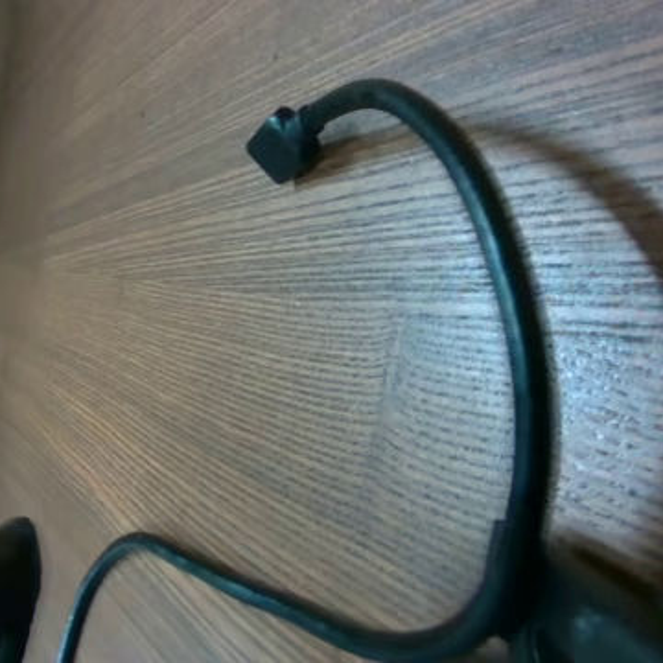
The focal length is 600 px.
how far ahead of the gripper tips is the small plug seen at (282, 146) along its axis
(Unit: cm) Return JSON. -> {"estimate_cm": 9.4}
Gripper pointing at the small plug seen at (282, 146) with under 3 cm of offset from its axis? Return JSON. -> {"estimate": false}
